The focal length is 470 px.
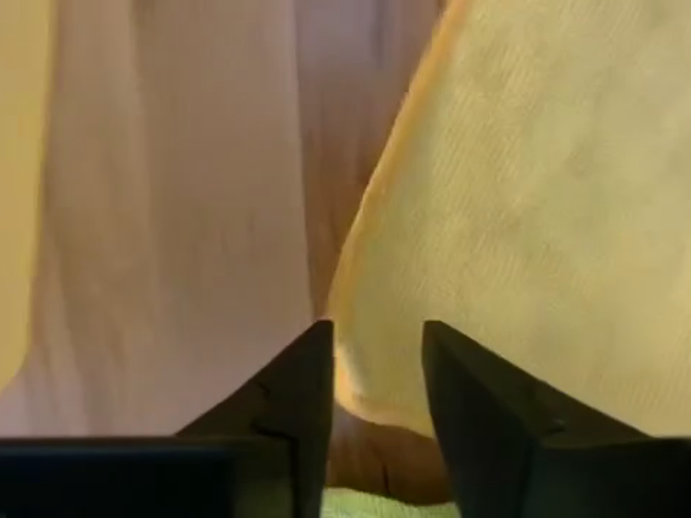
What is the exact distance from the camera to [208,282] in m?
0.137

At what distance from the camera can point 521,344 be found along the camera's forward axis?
148 mm

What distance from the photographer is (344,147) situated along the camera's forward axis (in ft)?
0.441

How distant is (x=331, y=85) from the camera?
0.132 metres

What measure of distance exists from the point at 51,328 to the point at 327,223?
8.7cm

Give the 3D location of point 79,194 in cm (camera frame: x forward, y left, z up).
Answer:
(13.0, 7.5, 1.8)

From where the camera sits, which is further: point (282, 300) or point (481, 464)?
point (282, 300)

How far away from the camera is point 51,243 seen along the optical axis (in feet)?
0.432

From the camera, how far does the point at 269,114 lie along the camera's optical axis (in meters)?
0.132

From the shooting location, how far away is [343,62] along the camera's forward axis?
0.131 metres

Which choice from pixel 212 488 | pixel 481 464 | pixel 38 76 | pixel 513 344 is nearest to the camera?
pixel 212 488

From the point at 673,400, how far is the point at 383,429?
9.8 centimetres

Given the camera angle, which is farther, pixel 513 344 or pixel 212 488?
pixel 513 344

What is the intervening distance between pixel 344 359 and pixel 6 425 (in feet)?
0.342

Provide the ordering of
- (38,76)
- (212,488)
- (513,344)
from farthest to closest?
(513,344) > (38,76) > (212,488)

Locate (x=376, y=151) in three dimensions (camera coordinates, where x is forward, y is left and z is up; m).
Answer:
(0.135, -0.009, 0.031)

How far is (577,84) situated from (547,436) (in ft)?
0.381

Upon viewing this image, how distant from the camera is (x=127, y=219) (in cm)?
13.2

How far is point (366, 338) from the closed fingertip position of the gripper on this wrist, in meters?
0.034

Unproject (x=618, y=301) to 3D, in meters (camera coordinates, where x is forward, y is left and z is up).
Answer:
(0.148, -0.087, -0.014)

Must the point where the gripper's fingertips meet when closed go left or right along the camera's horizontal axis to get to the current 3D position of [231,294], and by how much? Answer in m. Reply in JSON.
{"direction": "left", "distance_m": 0.043}

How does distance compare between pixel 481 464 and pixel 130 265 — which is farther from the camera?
pixel 130 265

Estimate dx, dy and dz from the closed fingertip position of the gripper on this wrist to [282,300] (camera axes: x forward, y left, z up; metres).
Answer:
(0.030, 0.028, 0.008)

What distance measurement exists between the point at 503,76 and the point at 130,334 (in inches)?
5.23

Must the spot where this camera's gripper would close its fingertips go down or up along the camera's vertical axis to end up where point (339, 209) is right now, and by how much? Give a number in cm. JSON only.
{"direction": "up", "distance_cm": 3.5}

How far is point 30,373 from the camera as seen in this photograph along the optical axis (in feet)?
0.448

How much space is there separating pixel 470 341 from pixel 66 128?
12.0 centimetres
